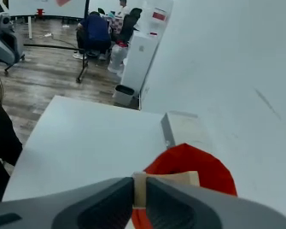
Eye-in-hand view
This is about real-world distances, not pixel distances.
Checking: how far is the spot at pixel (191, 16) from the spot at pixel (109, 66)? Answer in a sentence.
It's about 170 centimetres.
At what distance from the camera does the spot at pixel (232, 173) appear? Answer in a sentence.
The camera is 30 centimetres from the spot at pixel (232, 173).
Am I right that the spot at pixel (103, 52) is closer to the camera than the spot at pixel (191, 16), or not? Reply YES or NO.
NO
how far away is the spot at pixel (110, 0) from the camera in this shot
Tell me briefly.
Close to 340 centimetres.
